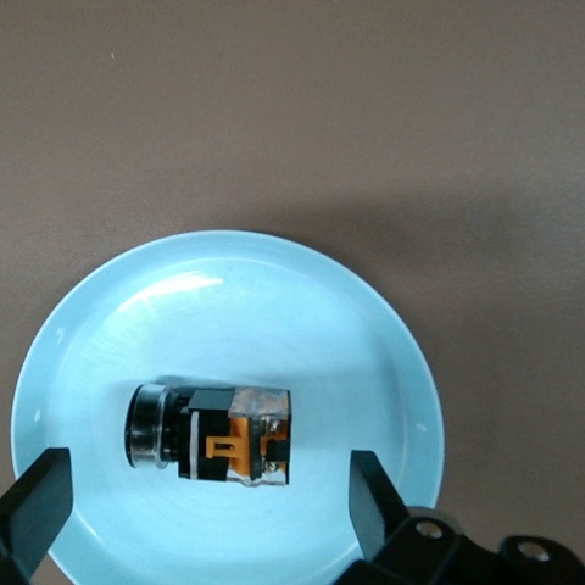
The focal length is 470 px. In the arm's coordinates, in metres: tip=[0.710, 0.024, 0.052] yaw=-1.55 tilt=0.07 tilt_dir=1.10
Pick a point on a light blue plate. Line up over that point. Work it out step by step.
Light blue plate: at (238, 307)
Going straight down, the gripper lands at: (217, 453)
Offset right in the image ≈ 0.008 m
Offset up in the image ≈ 0.056 m
Image right, in the arm's axes = (cos(yaw), sin(yaw)) = (cos(-1.55), sin(-1.55)) = (0.021, -1.000)
Image up, in the arm's axes = (-sin(yaw), cos(yaw)) = (1.000, 0.021)
Move = offset right × image right + offset up × image up = 0.008 × (0.021, -1.000) + 0.056 × (1.000, 0.021) = (0.056, -0.007) m
New position = tip + move = (0.710, 0.024) + (0.056, -0.007) = (0.766, 0.017) m
Distance to move = √(0.056² + (-0.007)²) = 0.056 m
Lined up before the move (within 0.02 m)? 0.056 ≥ 0.02, so no
